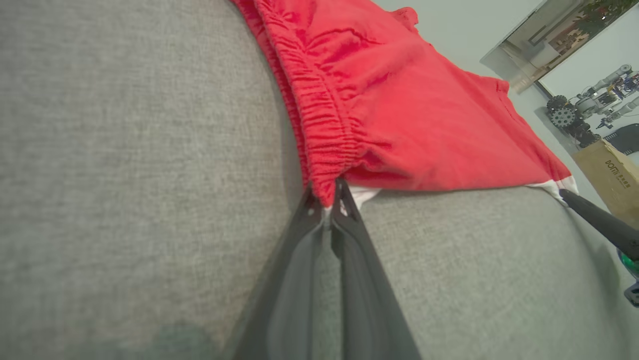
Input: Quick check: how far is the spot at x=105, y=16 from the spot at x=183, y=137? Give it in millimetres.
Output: about 56 millimetres
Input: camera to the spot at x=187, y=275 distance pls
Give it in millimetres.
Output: about 60 millimetres
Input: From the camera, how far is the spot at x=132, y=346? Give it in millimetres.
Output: about 50 millimetres
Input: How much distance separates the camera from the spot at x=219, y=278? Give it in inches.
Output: about 2.5 inches
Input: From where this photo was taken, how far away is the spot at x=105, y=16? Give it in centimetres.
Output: about 8.2 centimetres
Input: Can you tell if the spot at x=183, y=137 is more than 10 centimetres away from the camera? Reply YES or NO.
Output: NO
